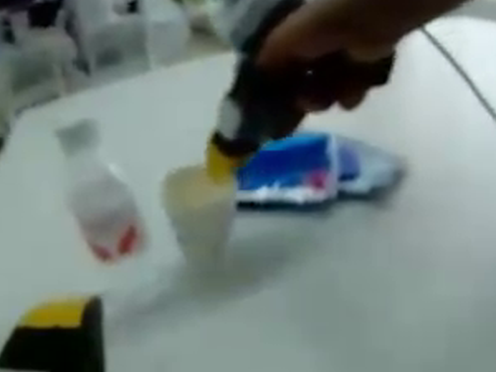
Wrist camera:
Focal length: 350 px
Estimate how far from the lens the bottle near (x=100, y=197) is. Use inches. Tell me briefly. 9.0 in from the camera.
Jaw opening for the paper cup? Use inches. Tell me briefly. Somewhere near 2.2 in.
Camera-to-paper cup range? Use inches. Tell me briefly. Approximately 11.7 in.
